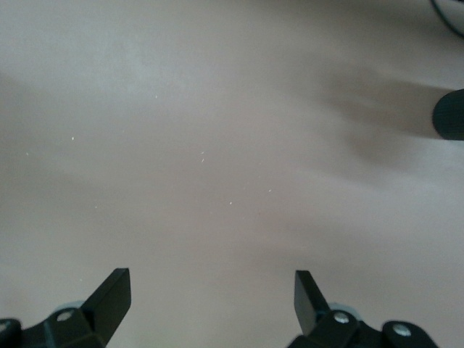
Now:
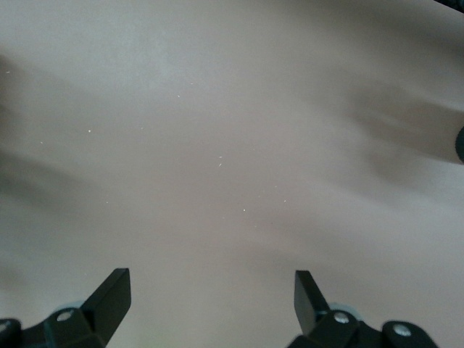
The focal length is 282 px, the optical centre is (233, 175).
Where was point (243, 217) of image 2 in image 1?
[230, 210]
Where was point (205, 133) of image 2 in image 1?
[185, 130]
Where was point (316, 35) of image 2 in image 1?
[284, 25]
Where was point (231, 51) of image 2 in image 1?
[203, 48]
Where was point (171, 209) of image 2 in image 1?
[159, 208]
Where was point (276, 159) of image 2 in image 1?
[257, 150]
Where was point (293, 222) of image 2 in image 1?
[279, 211]
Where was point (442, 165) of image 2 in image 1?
[421, 142]
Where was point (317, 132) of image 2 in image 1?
[294, 120]
